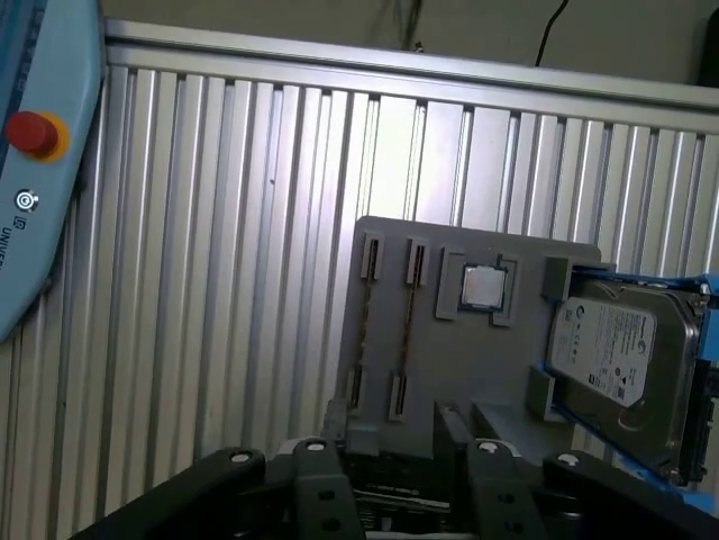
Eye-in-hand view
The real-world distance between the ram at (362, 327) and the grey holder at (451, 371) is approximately 8.3 cm.
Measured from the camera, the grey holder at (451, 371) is 36.9 cm away.
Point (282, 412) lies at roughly 37.7 cm from the camera.
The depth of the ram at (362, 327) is 36.4 cm.
